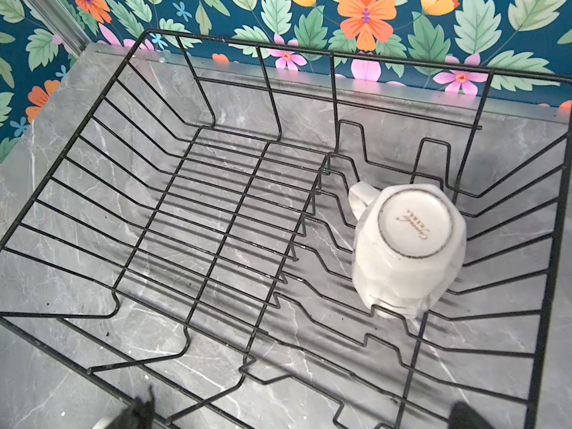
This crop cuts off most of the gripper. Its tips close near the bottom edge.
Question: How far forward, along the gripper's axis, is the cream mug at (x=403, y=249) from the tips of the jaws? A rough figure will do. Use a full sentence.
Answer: Moving straight along its axis, the tool tip reaches the level of the cream mug at (x=403, y=249) after 4 in.

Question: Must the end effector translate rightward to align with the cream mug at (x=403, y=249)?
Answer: yep

